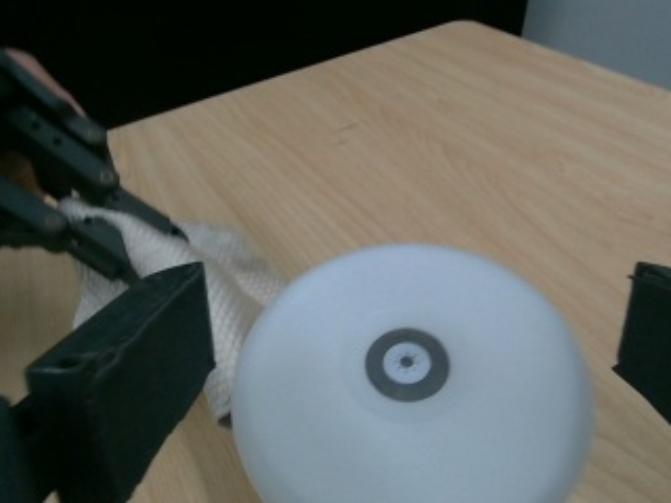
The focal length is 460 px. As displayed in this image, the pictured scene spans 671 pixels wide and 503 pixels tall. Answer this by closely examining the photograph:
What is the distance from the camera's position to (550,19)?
143.8cm

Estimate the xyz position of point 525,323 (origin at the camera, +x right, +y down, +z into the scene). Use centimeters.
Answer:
(4.7, 1.8, 10.8)

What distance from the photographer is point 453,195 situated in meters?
0.334

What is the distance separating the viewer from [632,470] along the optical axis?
0.186 metres

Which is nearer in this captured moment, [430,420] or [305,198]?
[430,420]

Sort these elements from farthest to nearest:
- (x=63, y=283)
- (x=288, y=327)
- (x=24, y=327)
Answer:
(x=63, y=283)
(x=24, y=327)
(x=288, y=327)

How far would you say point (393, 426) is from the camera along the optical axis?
0.095m

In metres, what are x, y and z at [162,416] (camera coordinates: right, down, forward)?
(-0.027, 0.026, 0.074)

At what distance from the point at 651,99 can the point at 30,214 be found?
0.485 metres

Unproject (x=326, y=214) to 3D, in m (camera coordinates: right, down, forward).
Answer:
(-0.006, -0.027, 0.335)

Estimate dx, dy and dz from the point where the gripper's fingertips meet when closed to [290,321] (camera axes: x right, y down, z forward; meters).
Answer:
(-0.030, 0.010, 0.008)

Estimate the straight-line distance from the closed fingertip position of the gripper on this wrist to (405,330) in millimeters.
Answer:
11

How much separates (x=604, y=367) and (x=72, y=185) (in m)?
0.266

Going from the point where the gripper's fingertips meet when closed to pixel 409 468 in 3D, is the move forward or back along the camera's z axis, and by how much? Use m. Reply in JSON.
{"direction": "back", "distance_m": 0.022}

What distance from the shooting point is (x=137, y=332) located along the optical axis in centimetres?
6.9

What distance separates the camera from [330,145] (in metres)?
0.404

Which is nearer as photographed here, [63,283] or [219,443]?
[219,443]

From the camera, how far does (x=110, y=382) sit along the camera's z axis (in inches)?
2.44

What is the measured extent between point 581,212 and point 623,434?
16.0cm

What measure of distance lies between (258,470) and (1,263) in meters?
0.328

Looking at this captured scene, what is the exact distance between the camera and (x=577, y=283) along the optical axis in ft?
0.856

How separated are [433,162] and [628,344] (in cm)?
30.0

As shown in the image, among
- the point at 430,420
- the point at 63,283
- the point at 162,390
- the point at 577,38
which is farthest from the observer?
the point at 577,38

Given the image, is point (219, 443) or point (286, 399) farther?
point (219, 443)

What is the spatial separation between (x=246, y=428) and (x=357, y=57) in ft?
1.678

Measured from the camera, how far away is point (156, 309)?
7.5 cm

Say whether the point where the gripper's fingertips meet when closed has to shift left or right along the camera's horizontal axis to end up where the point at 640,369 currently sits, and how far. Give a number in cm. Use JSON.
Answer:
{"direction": "right", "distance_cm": 3.8}
